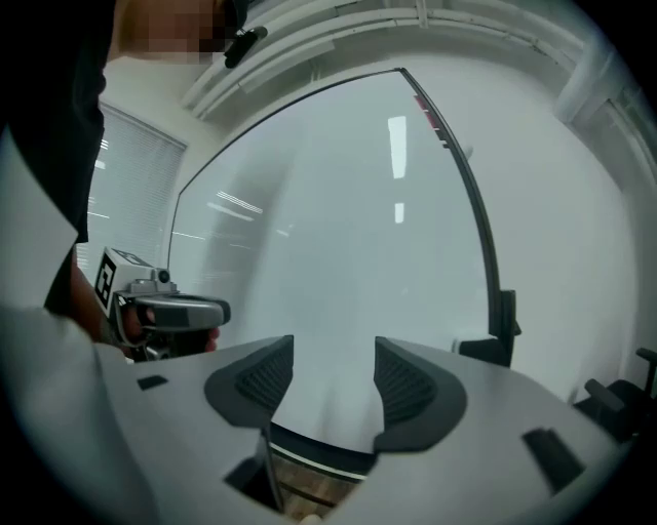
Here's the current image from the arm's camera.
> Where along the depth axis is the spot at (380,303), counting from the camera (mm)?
218 mm
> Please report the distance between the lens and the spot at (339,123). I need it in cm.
27.8 cm
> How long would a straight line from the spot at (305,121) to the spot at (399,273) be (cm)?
43.1 cm
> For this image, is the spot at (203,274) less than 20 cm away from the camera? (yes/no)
no
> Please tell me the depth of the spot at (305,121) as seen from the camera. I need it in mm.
319 mm
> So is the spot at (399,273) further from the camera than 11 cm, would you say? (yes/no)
yes
